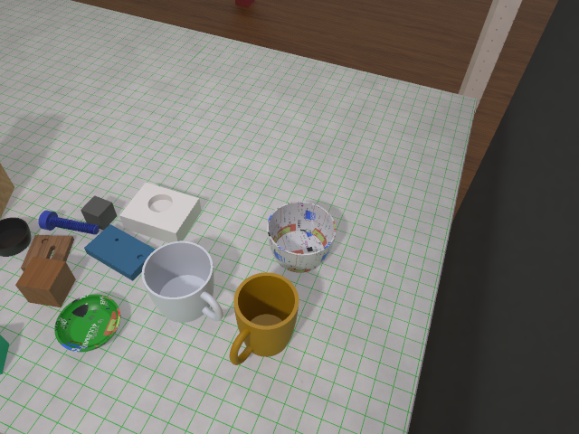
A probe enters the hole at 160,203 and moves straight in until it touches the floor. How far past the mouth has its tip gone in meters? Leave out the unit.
0.013
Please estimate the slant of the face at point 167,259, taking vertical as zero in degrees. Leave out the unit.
4
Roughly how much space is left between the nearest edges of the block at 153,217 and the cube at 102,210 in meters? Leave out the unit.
0.025
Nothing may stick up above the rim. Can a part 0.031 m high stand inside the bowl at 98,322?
no
